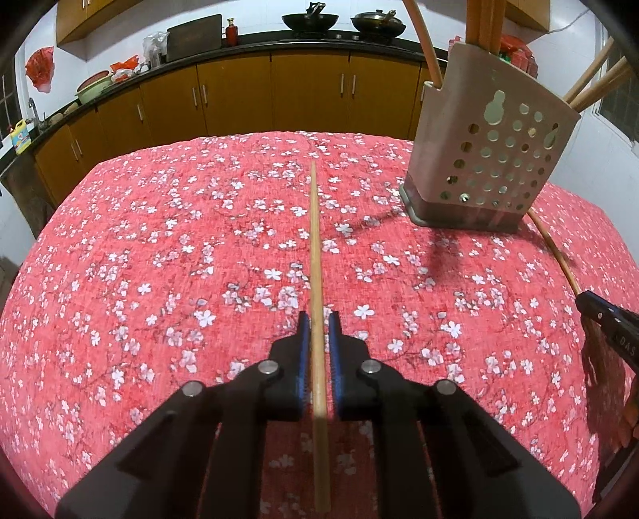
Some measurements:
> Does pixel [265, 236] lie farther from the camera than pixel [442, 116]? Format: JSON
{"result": true}
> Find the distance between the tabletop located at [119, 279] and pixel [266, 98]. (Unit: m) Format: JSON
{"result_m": 1.236}
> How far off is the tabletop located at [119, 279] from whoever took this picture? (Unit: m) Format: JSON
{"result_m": 0.143}
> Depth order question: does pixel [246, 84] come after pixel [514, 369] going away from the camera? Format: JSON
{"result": true}
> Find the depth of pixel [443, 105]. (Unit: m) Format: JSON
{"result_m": 0.120}
